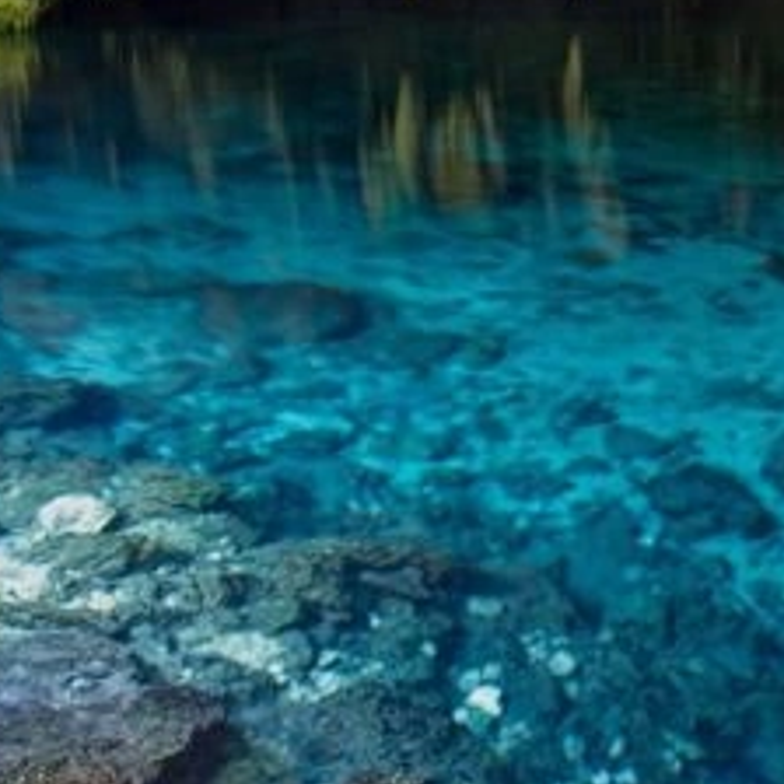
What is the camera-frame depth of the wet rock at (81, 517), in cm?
548.0
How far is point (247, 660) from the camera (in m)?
4.590
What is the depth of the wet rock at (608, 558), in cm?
529.3
